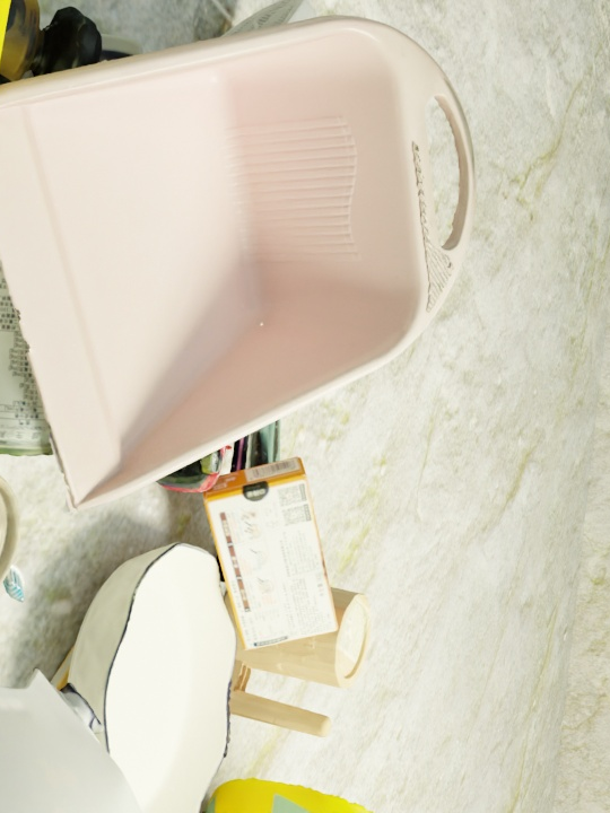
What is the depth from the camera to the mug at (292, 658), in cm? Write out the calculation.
Edge pixels: (335, 588), (297, 732)
Physical size across the line of sight: about 12.3 cm
Apparent size = sqrt((335 - 297)^2 + (732 - 588)^2) = 149 px
Focal length: about 1040 px
Depth = focal length * physical size / apparent size = 1040 * 12.3 / 149 = 85.9 cm
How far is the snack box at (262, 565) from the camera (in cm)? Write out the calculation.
Edge pixels: (251, 468), (292, 641)
Physical size across the line of sight: about 13.2 cm
Apparent size = sqrt((292 - 251)^2 + (641 - 468)^2) = 178 px
Depth = focal length * physical size / apparent size = 1040 * 13.2 / 178 = 77.1 cm
